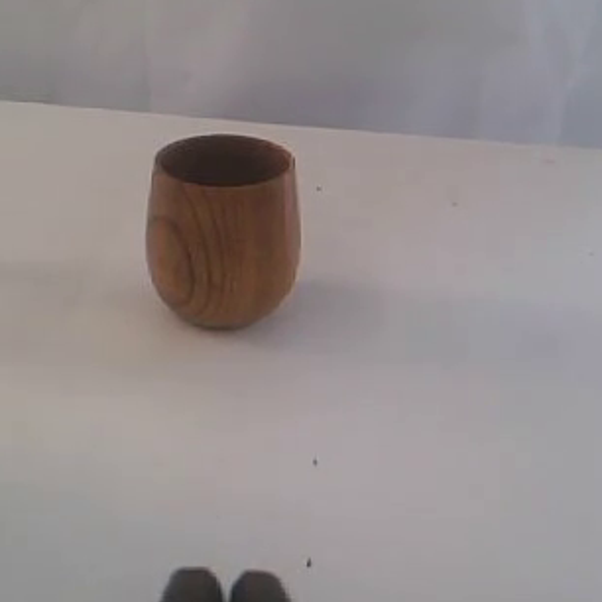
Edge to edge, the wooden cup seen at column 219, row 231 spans 3.1 inches.
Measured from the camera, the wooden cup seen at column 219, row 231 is 18.6 inches away.
